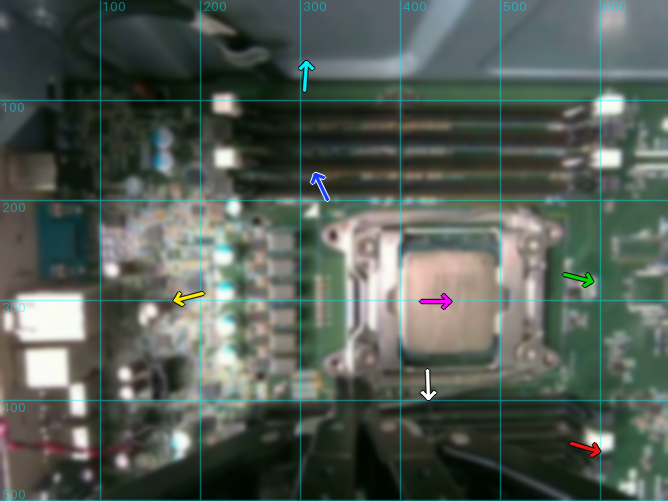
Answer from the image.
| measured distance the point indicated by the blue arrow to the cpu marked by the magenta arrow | 7.7 cm |
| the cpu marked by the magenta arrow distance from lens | 17.2 cm |
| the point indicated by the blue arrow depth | 17.3 cm |
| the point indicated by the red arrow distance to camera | 17.2 cm |
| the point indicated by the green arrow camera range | 18.2 cm |
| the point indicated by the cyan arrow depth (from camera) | 16.3 cm |
